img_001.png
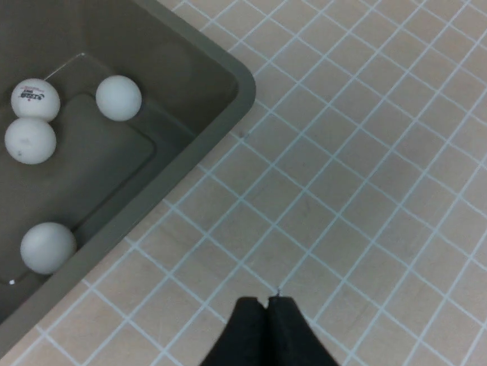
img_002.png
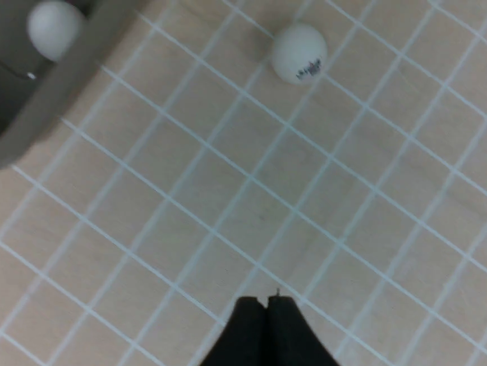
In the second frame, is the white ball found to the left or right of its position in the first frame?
right
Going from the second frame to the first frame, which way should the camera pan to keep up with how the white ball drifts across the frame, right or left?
left
